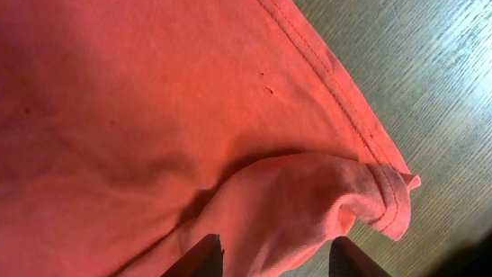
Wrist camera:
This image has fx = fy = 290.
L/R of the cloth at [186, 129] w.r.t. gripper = left
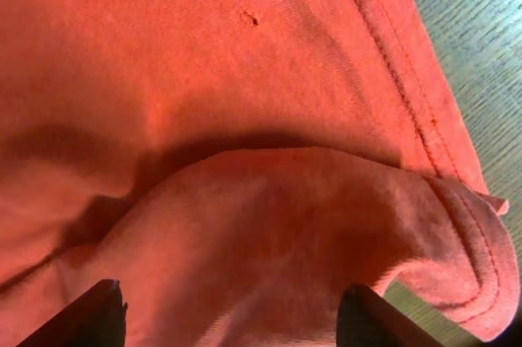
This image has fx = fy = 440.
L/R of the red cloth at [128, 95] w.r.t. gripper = left
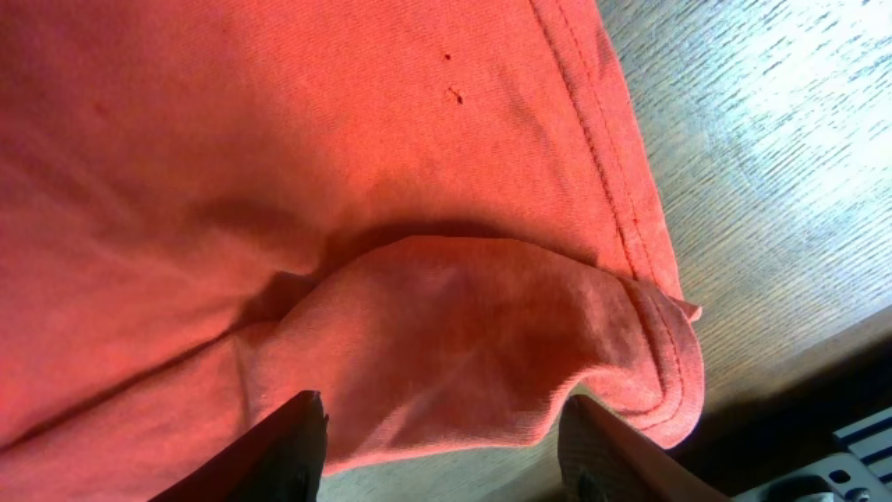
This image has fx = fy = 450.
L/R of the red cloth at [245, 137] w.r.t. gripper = left
